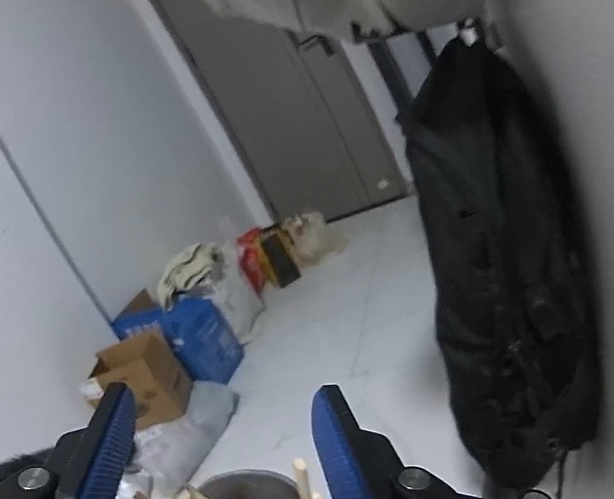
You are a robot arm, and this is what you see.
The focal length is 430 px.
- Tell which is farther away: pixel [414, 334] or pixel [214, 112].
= pixel [214, 112]
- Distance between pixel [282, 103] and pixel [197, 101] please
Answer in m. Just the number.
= 0.5
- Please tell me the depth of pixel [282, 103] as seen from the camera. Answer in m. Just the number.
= 2.4
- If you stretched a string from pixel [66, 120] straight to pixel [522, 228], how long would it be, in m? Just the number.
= 1.7
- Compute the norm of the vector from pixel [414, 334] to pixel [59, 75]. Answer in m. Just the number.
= 1.7
